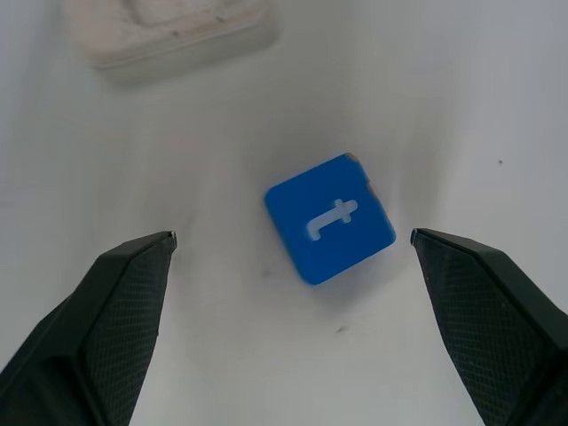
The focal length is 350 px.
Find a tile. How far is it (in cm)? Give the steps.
Pixel: (329, 217)
Opposite edges: (306, 172), (352, 264)
Size in the image = √((352 - 306)² + (264 - 172)²) = 103 px
Real size ≈ 3.1 cm
Distance from the camera = focal length × real size / size in the image = 350 × 3.1 / 103 = 10.5 cm
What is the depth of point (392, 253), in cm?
11.8
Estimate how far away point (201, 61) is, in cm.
12.1
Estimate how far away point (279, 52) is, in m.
0.13
